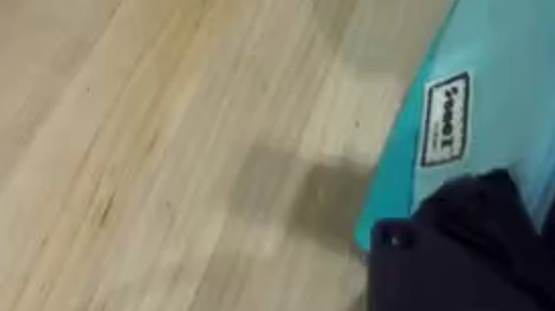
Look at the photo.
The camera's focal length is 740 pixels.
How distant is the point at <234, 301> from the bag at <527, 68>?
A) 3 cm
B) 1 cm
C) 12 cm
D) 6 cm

C

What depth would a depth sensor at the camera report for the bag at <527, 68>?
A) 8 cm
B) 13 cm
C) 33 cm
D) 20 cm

D

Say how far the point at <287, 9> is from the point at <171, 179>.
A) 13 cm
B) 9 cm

B

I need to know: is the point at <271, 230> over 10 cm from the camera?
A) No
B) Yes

B

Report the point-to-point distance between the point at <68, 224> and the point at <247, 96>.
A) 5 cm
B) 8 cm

B

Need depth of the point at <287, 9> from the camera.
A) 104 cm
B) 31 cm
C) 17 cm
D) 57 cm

B

